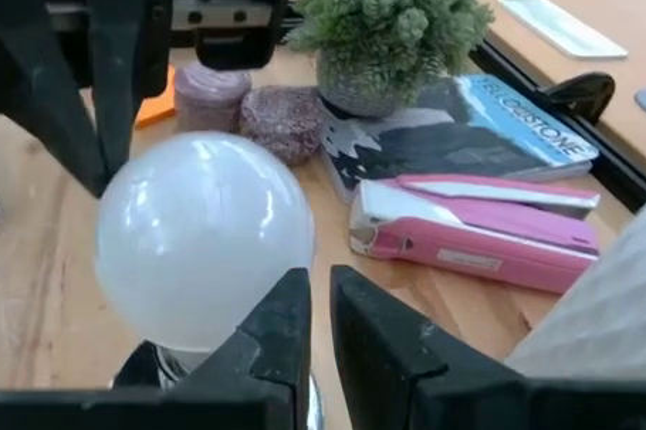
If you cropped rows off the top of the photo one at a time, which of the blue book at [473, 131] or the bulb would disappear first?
the blue book
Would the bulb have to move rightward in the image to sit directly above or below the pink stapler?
yes
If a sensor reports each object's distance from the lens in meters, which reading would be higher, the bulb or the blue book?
the blue book
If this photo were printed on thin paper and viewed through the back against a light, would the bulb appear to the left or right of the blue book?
right
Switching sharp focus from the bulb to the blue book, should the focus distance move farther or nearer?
farther
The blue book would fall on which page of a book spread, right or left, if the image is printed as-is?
right
